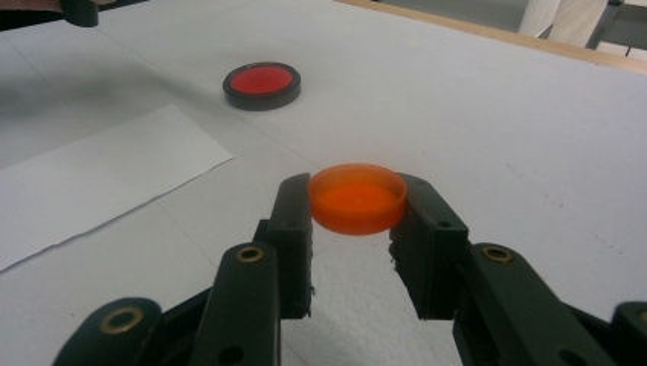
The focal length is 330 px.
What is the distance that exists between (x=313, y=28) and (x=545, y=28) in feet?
6.044

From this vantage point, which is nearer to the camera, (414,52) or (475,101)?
(475,101)

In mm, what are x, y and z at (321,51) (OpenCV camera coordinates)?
(-2, -145, 366)

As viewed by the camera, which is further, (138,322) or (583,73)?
(583,73)

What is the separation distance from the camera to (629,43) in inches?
47.38

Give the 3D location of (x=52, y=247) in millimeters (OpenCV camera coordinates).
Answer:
(-149, 36, 181)

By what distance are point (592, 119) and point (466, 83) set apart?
0.101 meters

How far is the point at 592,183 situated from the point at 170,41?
0.435 m

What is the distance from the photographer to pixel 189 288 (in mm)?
160

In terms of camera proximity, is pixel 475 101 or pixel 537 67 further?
pixel 537 67

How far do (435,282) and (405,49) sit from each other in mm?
341

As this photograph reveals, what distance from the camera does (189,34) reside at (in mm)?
415

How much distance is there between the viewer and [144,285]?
0.534ft

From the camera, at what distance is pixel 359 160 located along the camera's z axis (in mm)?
227

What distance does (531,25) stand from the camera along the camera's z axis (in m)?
1.451

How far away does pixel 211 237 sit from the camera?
18.3 cm

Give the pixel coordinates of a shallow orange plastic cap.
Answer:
[356, 197]

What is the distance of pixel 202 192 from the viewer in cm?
21.0
